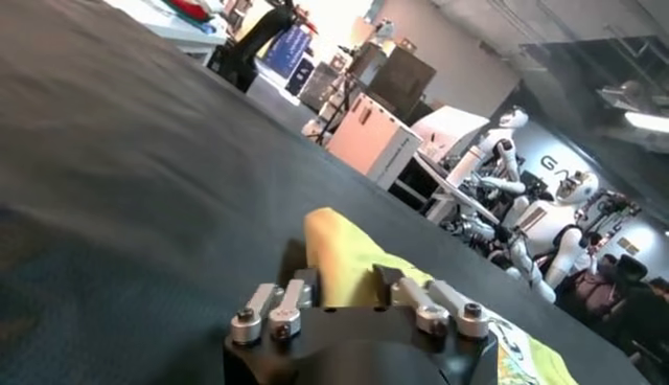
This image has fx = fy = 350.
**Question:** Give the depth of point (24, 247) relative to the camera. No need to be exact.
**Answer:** Roughly 0.14 m from the viewpoint.

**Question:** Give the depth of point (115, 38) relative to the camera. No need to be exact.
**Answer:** Roughly 0.41 m from the viewpoint.

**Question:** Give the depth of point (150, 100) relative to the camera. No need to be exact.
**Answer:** Roughly 0.32 m from the viewpoint.

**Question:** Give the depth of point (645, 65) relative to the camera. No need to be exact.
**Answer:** Roughly 5.22 m from the viewpoint.

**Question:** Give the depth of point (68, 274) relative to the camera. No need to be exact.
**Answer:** Roughly 0.14 m from the viewpoint.

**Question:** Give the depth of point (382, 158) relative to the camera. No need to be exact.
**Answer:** Roughly 1.26 m from the viewpoint.

